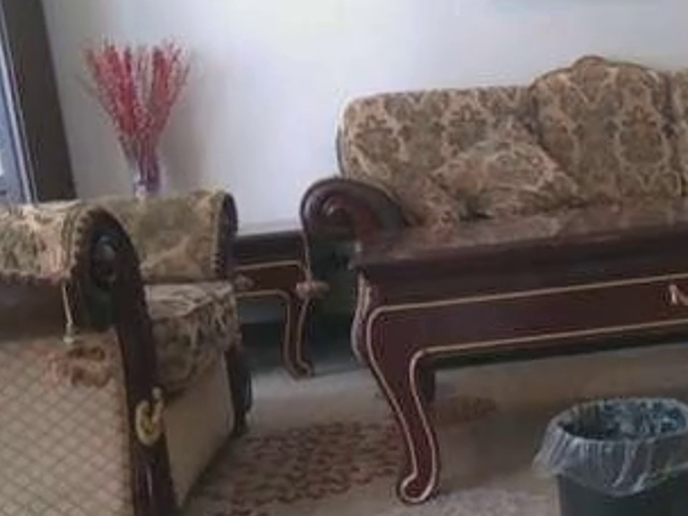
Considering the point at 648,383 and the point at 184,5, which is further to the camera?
the point at 184,5

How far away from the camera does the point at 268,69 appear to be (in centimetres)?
378.9

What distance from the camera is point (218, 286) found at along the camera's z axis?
219.9 centimetres

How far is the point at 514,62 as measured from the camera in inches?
146.08

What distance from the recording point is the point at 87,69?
151.25 inches

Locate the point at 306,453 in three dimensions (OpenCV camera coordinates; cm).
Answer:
(-9.1, 48.8, 221.7)

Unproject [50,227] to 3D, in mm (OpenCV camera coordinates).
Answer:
(-444, -43, 1444)

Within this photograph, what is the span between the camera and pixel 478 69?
3.723 metres

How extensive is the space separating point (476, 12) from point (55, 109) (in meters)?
1.734

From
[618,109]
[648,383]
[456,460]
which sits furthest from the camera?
[618,109]

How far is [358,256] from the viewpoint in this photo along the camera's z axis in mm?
1759

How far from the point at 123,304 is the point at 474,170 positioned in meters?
1.887

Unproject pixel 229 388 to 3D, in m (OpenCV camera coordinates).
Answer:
(-0.292, 0.341, 2.356)

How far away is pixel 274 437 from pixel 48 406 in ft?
2.947

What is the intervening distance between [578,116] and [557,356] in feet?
3.578

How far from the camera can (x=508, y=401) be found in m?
2.439

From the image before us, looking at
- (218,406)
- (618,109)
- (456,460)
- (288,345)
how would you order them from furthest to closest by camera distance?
(618,109) > (288,345) > (218,406) > (456,460)

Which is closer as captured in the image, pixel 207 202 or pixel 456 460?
pixel 456 460

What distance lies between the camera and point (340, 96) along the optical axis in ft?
12.401

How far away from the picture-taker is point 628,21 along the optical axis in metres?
3.656

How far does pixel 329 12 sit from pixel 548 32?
2.951ft

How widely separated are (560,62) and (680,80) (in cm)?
51.3

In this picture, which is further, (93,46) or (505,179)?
(93,46)
